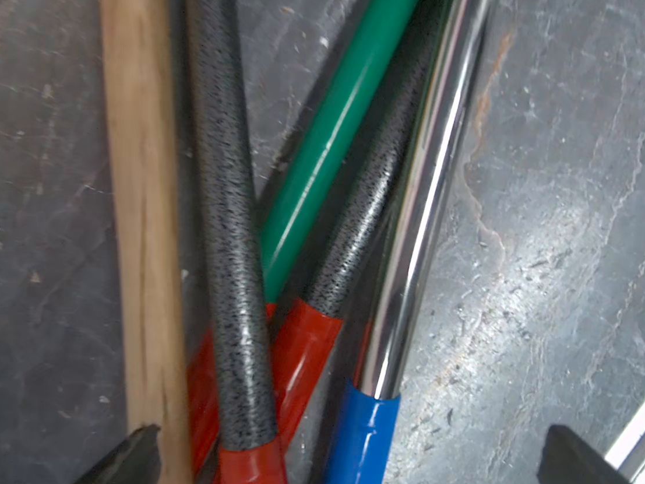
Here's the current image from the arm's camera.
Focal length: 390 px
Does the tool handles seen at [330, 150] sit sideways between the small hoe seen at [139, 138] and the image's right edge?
Yes
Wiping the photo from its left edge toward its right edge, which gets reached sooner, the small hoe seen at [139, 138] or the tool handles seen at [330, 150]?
The small hoe
